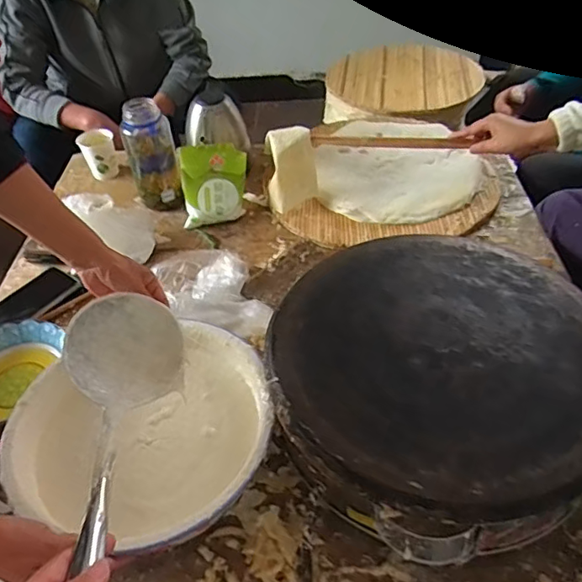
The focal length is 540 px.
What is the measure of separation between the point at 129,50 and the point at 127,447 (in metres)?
1.077

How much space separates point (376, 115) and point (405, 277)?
0.704 m

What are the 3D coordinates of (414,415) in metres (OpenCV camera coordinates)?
(0.120, 0.121, 0.530)

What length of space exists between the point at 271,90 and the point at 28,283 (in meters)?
1.705

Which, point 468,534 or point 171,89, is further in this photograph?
point 171,89

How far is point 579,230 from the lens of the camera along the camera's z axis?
0.889m

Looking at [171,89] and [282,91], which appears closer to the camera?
[171,89]

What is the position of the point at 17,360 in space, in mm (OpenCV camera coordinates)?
(-388, 98, 770)

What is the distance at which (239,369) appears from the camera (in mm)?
675

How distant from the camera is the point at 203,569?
57.1 cm

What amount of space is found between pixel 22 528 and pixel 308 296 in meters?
0.362

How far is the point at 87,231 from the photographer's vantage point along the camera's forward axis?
2.141 ft

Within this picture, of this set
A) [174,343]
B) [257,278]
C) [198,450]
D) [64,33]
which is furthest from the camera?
[64,33]

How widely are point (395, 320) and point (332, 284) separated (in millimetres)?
88

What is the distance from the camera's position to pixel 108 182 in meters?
1.124

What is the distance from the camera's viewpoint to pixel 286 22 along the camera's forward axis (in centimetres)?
222.9

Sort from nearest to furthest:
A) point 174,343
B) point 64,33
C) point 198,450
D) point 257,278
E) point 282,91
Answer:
point 174,343, point 198,450, point 257,278, point 64,33, point 282,91

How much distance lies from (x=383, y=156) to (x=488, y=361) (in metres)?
0.634

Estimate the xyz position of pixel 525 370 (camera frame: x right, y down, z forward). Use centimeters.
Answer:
(23.4, 7.9, 54.2)

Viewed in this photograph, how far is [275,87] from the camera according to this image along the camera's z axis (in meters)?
2.329

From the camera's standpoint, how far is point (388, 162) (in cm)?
106.9

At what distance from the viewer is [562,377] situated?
1.755 ft

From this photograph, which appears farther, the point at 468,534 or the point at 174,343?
the point at 174,343
